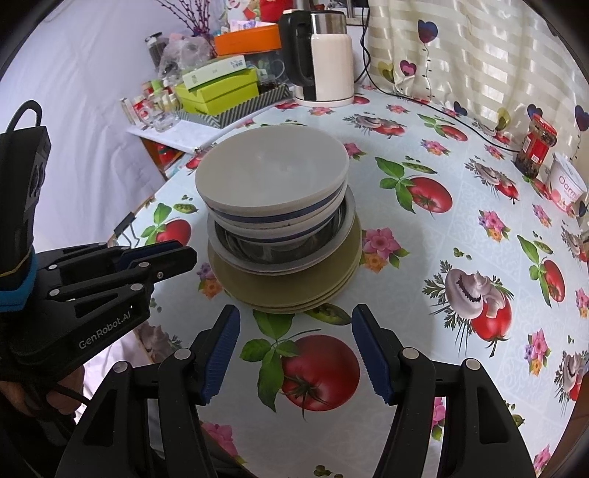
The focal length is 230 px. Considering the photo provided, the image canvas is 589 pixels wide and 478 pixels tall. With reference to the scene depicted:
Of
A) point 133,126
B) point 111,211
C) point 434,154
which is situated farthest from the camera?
point 111,211

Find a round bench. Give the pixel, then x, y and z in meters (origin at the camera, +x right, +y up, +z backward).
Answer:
(459, 228), at (0.199, 0.026, -0.218)

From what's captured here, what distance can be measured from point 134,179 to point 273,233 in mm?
1113

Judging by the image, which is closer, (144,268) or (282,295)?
(144,268)

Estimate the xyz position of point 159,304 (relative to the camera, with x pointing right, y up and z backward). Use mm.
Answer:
(-152, -62, -220)

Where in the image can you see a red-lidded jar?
(535, 146)

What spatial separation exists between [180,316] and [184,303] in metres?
0.015

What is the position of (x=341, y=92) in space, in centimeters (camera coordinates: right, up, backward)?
(10.3, 34.3, -39.9)

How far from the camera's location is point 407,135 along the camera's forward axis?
33.4 centimetres

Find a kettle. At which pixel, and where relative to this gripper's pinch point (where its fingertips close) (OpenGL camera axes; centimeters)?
(324, 62), offset (6.0, 41.5, -20.8)

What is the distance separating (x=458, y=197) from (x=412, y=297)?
0.560 feet

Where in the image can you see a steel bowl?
(279, 250)

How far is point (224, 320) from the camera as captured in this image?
99 millimetres

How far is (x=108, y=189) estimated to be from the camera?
30.74 inches

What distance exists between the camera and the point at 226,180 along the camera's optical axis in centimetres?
14.9

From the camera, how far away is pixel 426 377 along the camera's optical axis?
0.059 m

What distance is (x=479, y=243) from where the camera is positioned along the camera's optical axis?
0.204m

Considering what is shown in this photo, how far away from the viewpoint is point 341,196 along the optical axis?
144 mm

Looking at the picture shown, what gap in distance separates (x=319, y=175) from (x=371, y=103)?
1.452 feet

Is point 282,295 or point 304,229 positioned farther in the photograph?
point 282,295

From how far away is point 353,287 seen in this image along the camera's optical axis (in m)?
0.203
